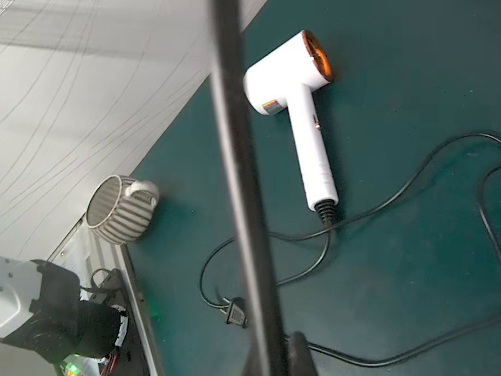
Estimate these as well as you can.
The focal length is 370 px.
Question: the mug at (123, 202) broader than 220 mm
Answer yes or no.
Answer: No

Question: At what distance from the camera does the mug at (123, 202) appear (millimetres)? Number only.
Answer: 579

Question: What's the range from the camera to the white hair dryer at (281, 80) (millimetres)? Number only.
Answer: 507

